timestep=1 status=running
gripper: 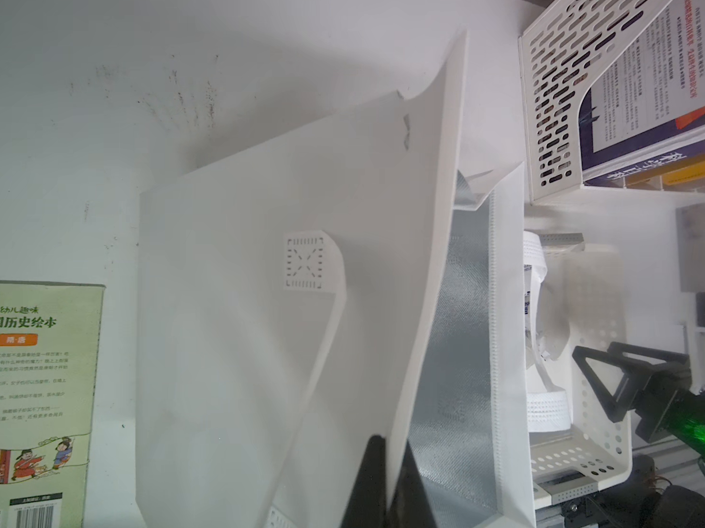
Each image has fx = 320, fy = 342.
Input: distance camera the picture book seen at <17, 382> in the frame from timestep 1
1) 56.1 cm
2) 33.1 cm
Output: 2)
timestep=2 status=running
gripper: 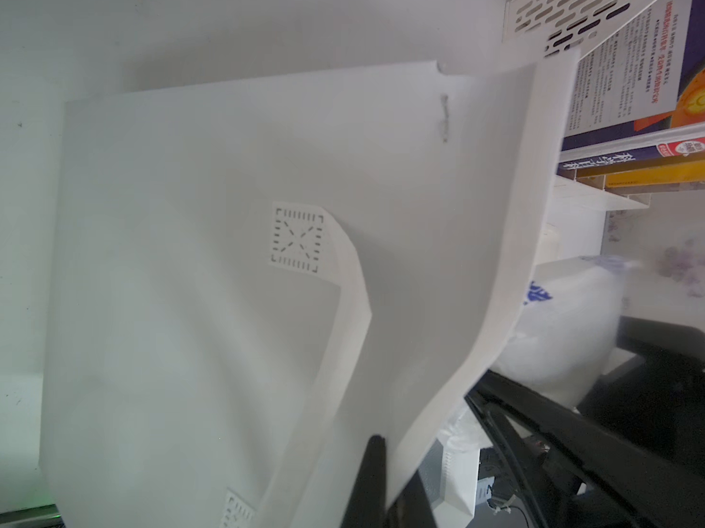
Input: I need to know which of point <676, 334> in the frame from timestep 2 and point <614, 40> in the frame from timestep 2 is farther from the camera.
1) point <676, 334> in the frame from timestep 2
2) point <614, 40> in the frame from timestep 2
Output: 2)
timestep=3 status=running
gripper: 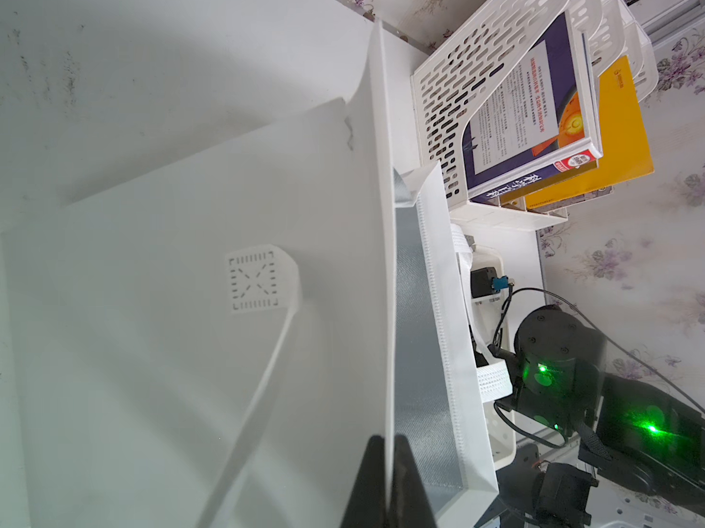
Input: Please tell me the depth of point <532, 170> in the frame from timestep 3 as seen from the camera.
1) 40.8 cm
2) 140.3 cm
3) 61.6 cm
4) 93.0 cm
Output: 1)
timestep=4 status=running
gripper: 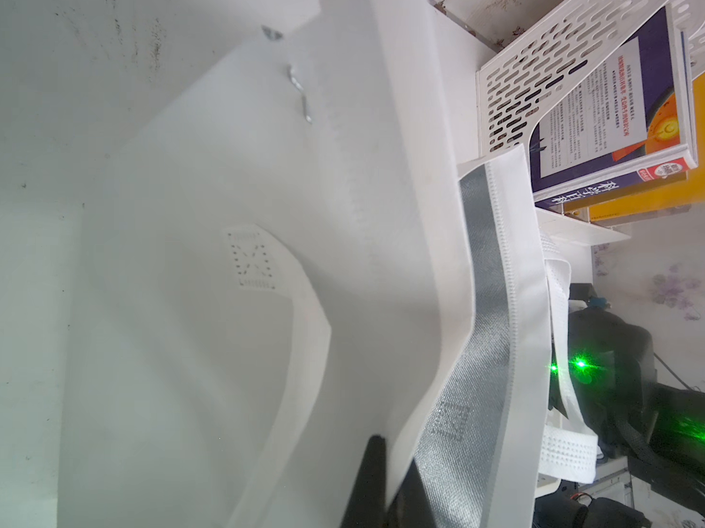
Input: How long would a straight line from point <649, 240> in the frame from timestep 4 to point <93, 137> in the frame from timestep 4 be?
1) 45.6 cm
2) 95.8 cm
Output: 2)
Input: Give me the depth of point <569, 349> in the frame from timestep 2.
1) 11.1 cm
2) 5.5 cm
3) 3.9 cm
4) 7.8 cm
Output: 1)
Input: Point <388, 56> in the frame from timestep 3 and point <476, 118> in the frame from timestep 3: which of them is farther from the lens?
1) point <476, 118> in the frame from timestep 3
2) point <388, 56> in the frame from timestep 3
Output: 2)
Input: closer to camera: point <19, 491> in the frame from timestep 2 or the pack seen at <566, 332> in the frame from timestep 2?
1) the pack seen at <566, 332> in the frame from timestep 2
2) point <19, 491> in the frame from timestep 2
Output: 1)
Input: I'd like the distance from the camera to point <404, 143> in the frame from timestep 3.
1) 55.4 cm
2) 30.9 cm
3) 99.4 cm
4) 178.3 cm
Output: 1)
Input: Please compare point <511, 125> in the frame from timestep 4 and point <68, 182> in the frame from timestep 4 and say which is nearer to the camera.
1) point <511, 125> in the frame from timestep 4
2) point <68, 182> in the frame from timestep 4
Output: 2)
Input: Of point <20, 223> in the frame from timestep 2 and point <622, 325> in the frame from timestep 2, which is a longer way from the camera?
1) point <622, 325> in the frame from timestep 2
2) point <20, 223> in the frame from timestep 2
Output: 2)
